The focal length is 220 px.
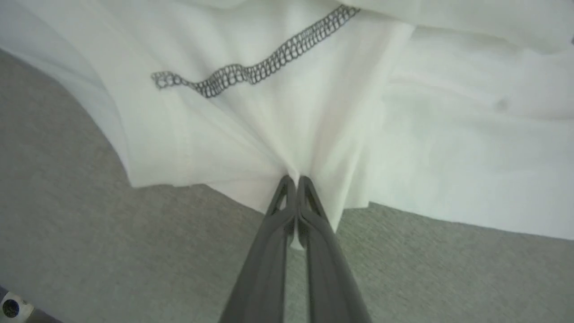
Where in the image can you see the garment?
(291, 112)

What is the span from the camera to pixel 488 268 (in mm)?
124

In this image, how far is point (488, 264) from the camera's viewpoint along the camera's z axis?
0.123 meters

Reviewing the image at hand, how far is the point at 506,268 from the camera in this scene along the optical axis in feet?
0.413

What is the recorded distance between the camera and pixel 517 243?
0.400ft

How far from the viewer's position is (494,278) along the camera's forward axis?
0.126 metres

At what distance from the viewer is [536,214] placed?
4.28 inches

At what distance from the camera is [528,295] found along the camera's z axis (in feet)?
0.424

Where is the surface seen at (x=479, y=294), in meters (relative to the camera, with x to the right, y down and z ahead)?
(0.113, 0.079, 0.125)

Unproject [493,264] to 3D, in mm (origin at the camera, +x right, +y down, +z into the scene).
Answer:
(120, 60, 124)

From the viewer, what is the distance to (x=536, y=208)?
0.355 feet
